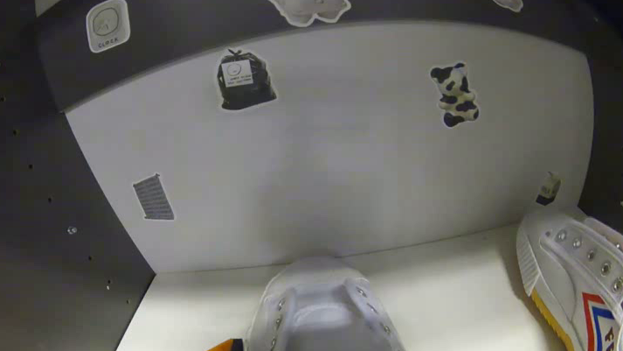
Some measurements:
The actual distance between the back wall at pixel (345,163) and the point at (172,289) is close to 21 cm.
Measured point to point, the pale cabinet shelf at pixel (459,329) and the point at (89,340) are 28 cm apart.
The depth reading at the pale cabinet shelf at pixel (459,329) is 16 cm.
